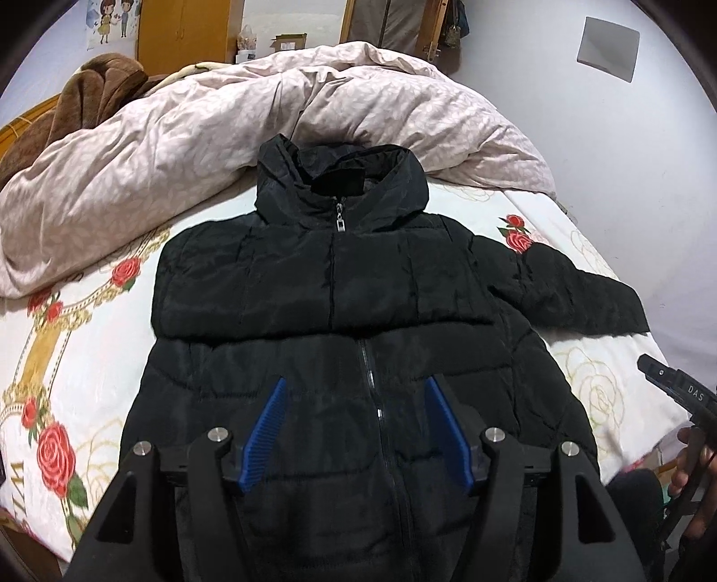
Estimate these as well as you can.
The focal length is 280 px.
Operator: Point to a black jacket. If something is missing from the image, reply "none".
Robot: column 340, row 286
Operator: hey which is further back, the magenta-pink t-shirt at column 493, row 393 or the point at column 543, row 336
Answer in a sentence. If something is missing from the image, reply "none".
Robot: none
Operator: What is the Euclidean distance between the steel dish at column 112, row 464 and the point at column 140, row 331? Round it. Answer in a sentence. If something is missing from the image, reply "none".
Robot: none
